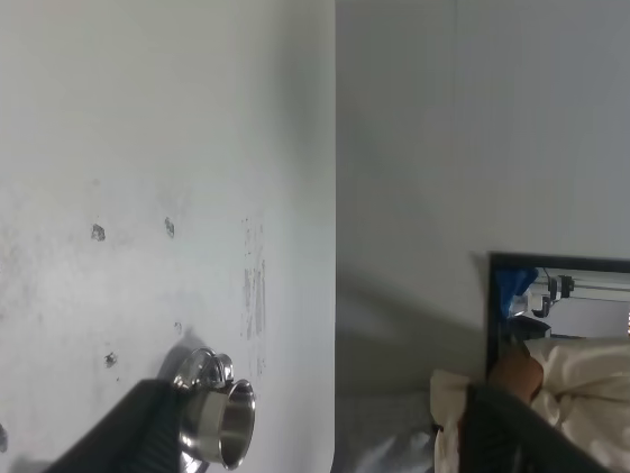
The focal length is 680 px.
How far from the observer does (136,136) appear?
1.294 feet

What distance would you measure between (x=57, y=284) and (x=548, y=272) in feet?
3.46

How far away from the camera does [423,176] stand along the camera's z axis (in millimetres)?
1253

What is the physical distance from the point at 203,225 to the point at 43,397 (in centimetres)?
18.6

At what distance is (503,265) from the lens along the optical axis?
125.3 centimetres

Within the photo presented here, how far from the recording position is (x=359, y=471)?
3.585 feet

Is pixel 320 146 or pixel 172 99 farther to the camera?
pixel 320 146

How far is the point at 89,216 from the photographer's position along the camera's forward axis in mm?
354

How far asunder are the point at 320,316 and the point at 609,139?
66.9 centimetres

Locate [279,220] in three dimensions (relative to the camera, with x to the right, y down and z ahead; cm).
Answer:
(-3.4, -1.5, 63.5)

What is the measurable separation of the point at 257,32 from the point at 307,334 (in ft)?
1.06

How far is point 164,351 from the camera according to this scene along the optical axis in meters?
0.44

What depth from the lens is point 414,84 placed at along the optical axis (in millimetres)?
1217

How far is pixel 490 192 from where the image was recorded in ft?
4.04

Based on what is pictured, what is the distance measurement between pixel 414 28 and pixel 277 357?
75.6cm

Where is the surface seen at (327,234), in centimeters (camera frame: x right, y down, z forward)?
(1.4, -0.3, 79.7)

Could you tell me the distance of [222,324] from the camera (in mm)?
522

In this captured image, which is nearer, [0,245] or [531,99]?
[0,245]

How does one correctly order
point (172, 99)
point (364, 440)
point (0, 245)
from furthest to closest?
point (364, 440), point (172, 99), point (0, 245)

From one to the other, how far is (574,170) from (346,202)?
0.40m

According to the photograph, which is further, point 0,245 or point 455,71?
point 455,71

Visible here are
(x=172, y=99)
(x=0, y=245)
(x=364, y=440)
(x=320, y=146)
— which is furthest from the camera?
(x=364, y=440)

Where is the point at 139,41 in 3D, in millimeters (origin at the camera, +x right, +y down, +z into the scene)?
(-101, -113, 394)
